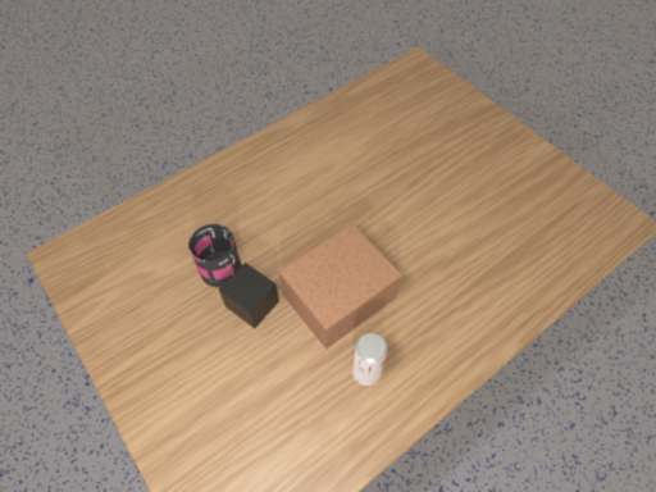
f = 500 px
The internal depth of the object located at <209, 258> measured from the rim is 3.9 inches.
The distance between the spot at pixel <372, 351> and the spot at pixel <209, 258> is 17.0 inches.
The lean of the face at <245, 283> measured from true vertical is 90 degrees.
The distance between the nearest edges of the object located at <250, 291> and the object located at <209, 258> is 0.9 inches.
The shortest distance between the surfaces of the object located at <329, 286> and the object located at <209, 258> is 4.0 inches.
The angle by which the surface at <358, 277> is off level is 0 degrees.
